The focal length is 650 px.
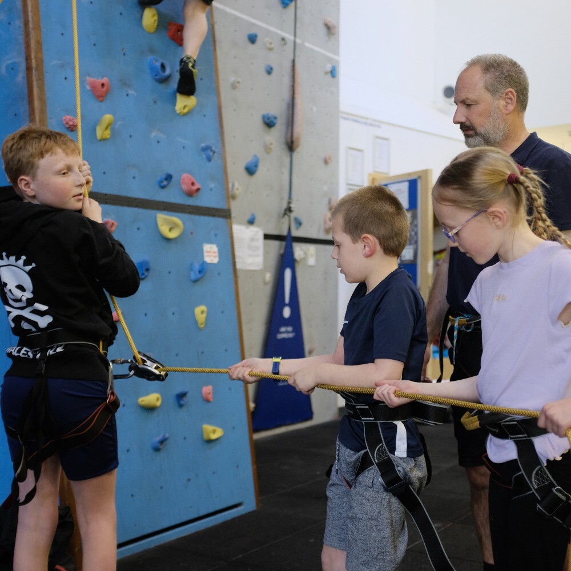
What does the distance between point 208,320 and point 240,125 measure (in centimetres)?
183

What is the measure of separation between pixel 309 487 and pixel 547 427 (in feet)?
7.86

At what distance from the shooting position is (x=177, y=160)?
274 centimetres

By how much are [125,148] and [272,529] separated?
168 centimetres

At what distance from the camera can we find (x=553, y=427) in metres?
1.11

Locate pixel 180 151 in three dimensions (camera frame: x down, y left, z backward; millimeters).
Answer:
(-566, 445, -2750)

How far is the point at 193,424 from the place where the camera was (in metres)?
2.73

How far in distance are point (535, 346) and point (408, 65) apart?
5.92 metres

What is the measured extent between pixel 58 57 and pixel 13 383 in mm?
1268

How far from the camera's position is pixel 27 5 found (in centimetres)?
223

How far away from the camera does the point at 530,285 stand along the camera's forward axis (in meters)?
1.28

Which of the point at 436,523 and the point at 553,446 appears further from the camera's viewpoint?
the point at 436,523

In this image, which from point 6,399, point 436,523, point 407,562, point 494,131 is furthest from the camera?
point 436,523

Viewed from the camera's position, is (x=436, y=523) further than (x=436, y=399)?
Yes

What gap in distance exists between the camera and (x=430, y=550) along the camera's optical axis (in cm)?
146

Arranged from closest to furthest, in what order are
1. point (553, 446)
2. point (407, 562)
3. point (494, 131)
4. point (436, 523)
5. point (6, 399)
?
1. point (553, 446)
2. point (6, 399)
3. point (494, 131)
4. point (407, 562)
5. point (436, 523)

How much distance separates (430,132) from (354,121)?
1394 mm

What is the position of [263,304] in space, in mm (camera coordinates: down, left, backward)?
(127, 150, -4453)

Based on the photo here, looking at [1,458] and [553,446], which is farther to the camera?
[1,458]

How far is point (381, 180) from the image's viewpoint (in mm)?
5383

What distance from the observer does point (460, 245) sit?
138cm

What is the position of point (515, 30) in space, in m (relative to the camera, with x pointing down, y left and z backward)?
(-2.79, -2.51, -7.11)

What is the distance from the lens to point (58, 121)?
7.50 feet
